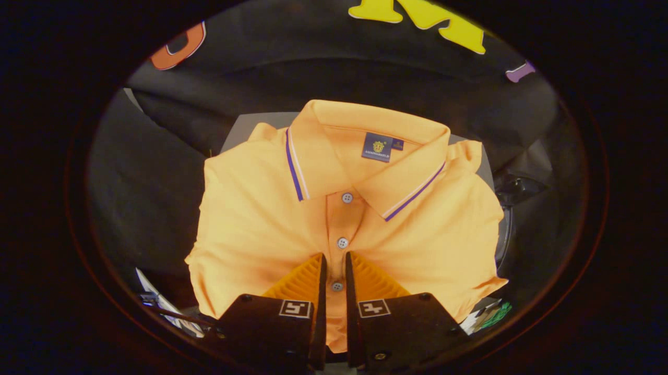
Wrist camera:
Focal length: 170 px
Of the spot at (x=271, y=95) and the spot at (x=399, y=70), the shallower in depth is the spot at (x=399, y=70).
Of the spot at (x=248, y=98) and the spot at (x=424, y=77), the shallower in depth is the spot at (x=424, y=77).
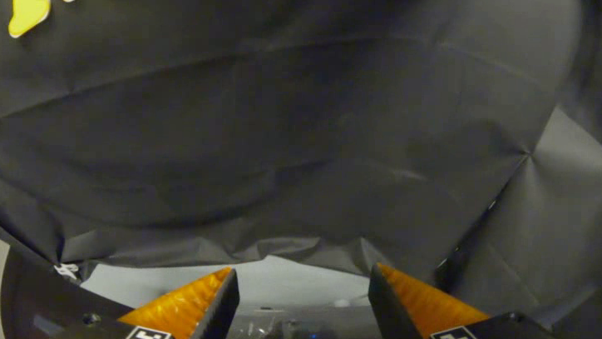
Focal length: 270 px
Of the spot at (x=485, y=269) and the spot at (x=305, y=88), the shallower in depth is the spot at (x=305, y=88).
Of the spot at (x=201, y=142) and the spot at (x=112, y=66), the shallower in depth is the spot at (x=112, y=66).
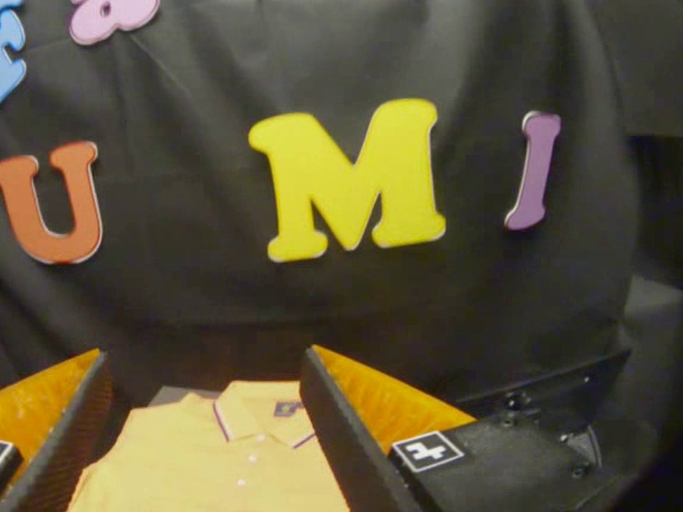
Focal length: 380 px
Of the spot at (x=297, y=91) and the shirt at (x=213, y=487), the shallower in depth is the shirt at (x=213, y=487).
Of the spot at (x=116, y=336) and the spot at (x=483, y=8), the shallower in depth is the spot at (x=483, y=8).
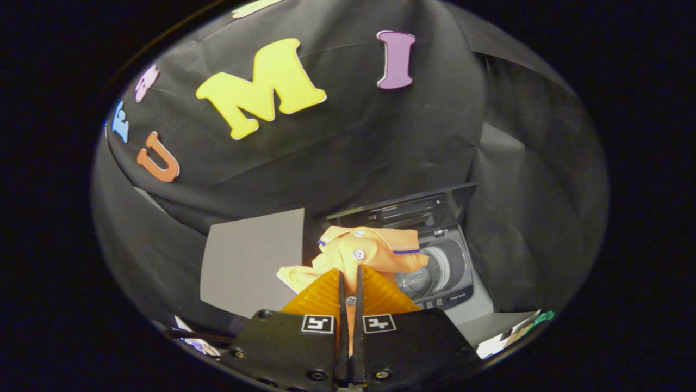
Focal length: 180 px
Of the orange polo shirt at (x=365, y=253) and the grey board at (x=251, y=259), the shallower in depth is the orange polo shirt.
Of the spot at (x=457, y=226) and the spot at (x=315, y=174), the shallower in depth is the spot at (x=457, y=226).
